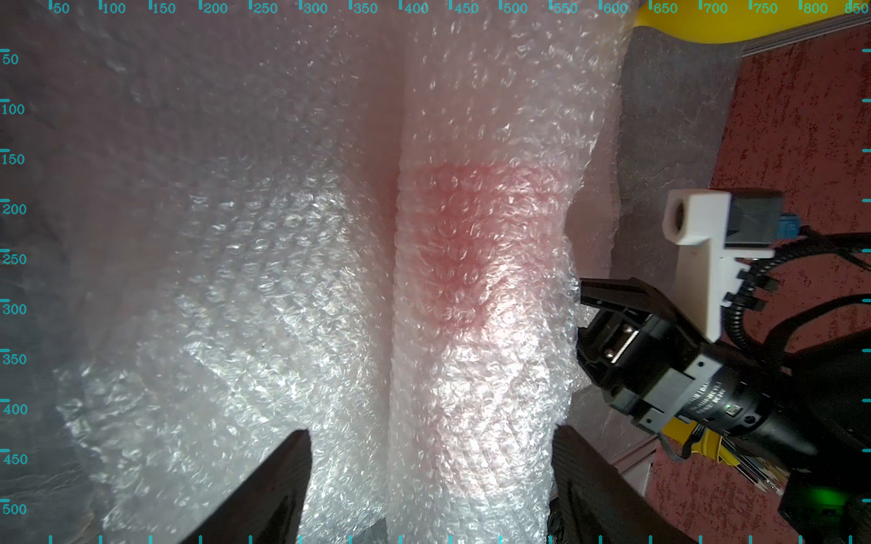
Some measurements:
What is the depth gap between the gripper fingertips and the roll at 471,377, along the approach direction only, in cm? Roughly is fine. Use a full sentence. In the gripper's forward direction, the gap from the tips to the roll at 471,377 measures 4 centimetres.
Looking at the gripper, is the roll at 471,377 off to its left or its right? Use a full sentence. With the gripper as reference, the roll at 471,377 sits to the right.
